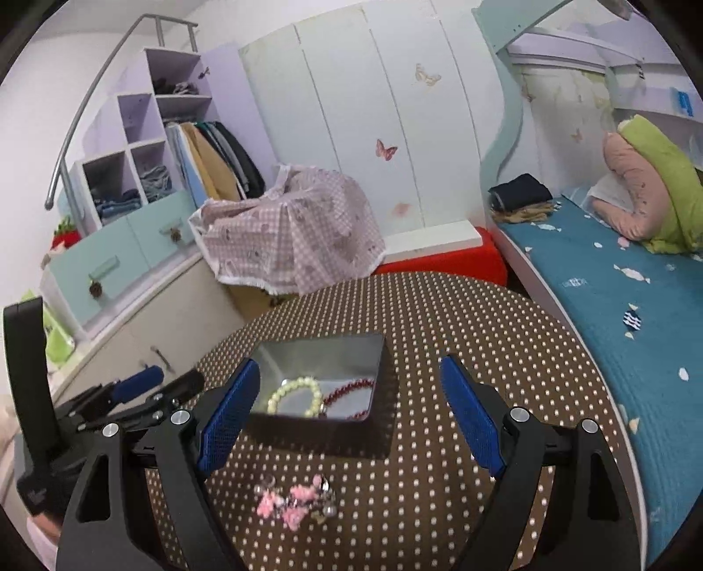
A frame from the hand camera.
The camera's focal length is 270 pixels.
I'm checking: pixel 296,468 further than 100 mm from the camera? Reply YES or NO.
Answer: YES.
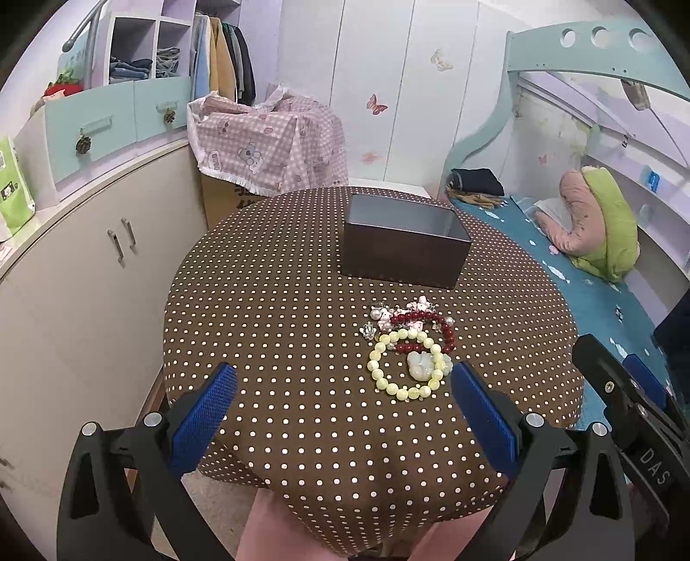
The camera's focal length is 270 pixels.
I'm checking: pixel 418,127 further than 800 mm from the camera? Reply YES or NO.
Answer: YES.
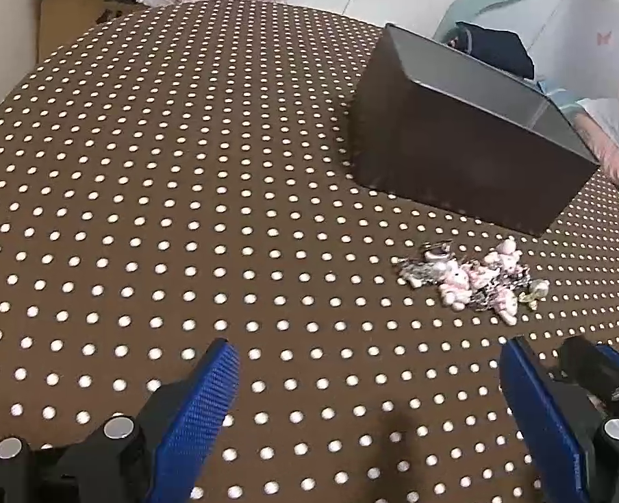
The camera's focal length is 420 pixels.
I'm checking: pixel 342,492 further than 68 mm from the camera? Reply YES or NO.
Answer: YES.
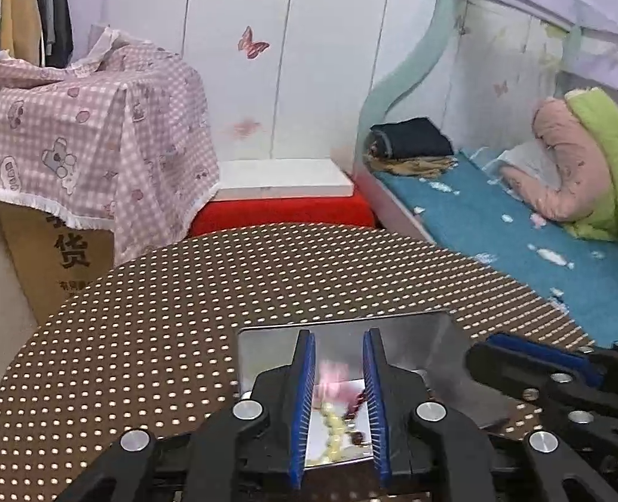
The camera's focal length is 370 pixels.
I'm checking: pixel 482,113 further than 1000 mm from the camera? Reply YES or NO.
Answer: YES.
